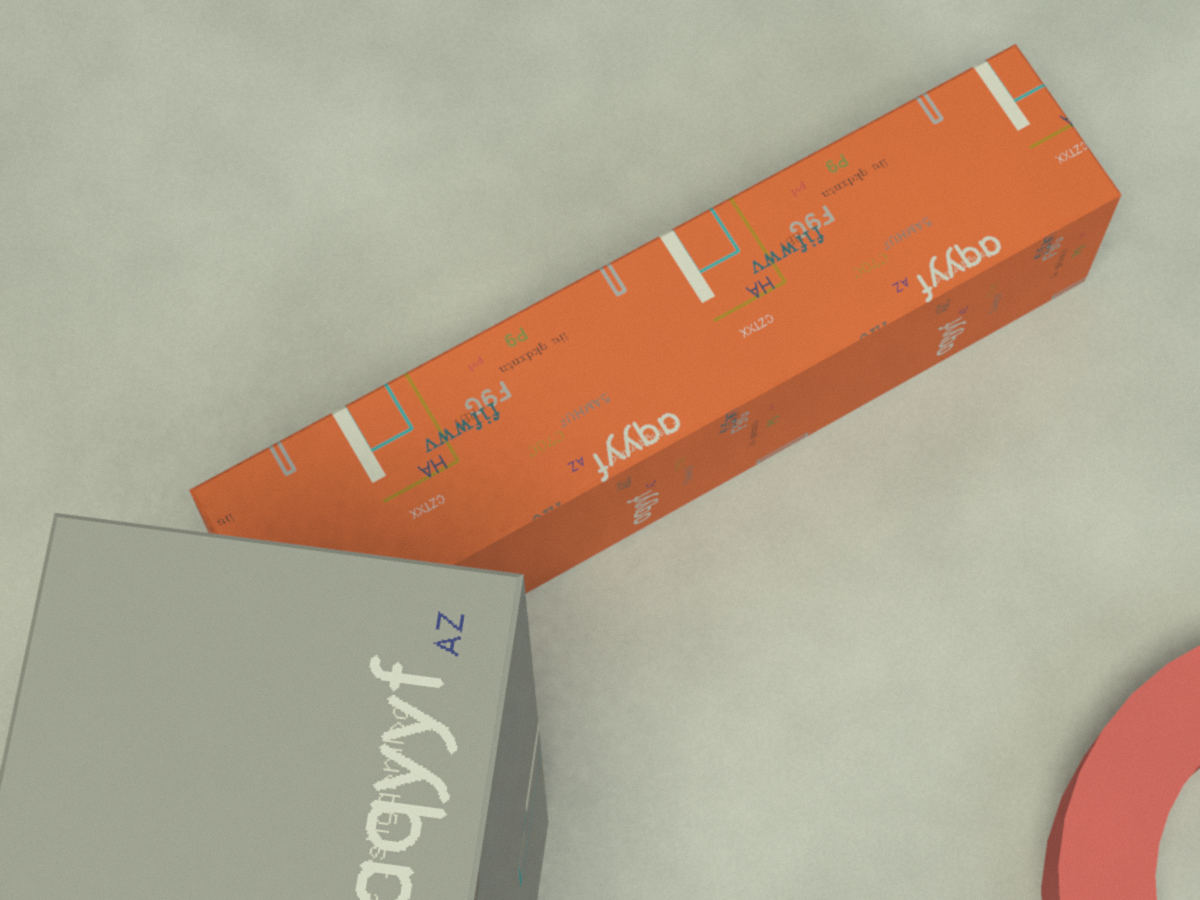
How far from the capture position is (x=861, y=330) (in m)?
0.571

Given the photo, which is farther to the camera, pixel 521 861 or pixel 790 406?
pixel 790 406

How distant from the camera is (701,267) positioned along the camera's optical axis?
0.575m

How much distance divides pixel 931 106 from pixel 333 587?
227mm

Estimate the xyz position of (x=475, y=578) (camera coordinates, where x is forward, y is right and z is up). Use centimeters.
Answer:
(41.1, -1.8, -1.9)

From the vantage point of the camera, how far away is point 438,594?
410mm

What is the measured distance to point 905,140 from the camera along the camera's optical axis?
58.4 centimetres

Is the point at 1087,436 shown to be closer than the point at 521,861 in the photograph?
No

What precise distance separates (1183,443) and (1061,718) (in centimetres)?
6.9

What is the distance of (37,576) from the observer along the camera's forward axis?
60.5cm

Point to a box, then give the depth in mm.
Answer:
[700, 344], 570 mm

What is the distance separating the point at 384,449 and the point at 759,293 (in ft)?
0.273

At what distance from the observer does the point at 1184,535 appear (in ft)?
1.994

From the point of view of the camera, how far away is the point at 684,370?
1.864 feet

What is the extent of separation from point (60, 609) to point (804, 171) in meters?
0.226

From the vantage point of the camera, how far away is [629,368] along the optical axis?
1.864 feet

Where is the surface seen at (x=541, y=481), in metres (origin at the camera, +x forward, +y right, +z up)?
(0.560, -0.012, -0.006)

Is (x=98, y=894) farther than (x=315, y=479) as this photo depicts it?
No
